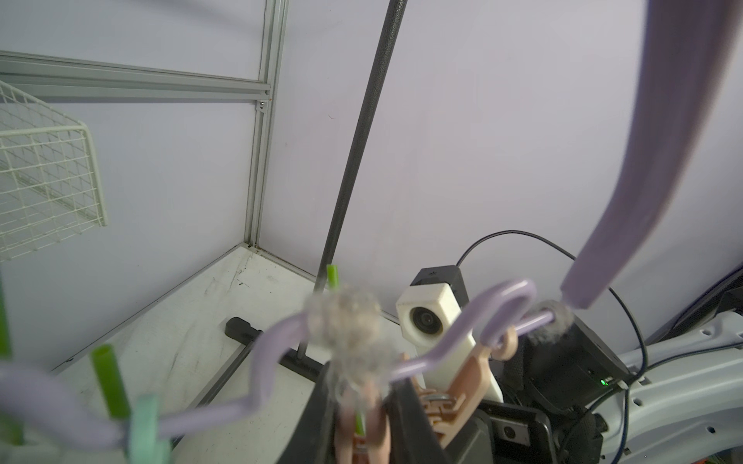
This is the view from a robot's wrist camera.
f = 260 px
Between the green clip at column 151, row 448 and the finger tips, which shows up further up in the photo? The finger tips
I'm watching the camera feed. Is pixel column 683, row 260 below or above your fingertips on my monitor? Above
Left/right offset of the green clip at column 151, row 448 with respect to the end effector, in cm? Left: 5.0 centimeters
